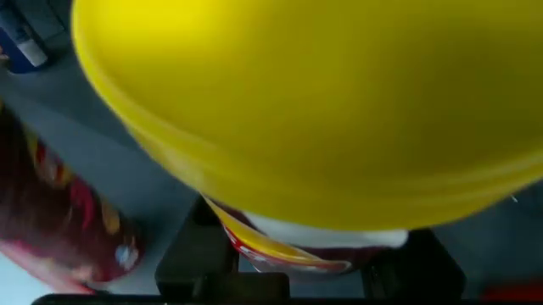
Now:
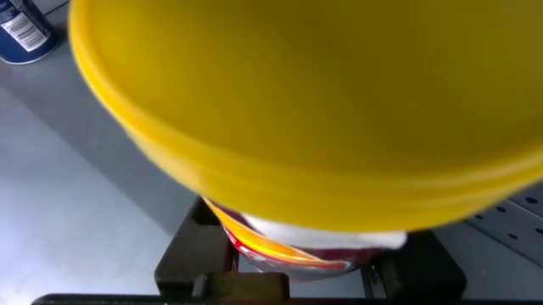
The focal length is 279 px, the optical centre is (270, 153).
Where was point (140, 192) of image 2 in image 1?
[127, 146]
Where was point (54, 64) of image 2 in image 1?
[50, 78]
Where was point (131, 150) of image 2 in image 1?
[117, 124]
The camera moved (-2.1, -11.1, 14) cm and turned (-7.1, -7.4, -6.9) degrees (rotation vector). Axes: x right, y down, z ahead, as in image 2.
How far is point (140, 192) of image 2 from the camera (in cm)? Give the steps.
Same point in image 1: (127, 146)
Lens distortion: small
With the camera's turn undone = (127, 146) rotated by (7.1, 7.4, 6.9) degrees = (172, 98)
Disparity in y = 98 − 192 = -94 px
Pixels from centre = 98 − 153 = -55 px
Depth = (focal length × move down − pixels from centre × move ahead) ÷ disparity = (279 × (-11.1) − (-55) × 14) ÷ (-94) = (-3096.9 − (-770)) ÷ (-94) = -2326.9 ÷ (-94) = 24.8 cm
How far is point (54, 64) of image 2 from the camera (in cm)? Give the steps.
Same point in image 1: (50, 78)
Lens distortion: small
With the camera's turn undone = (50, 78) rotated by (7.1, 7.4, 6.9) degrees = (107, 25)
Disparity in x = 107 − 54 = 53 px
Pixels from centre = 107 − 270 = -163 px
Depth = (focal length × move right − pixels from centre × move ahead) ÷ disparity = (279 × (-2.1) − (-163) × 14) ÷ 53 = (-585.9 − (-2282)) ÷ 53 = 1696.1 ÷ 53 = 32.0 cm
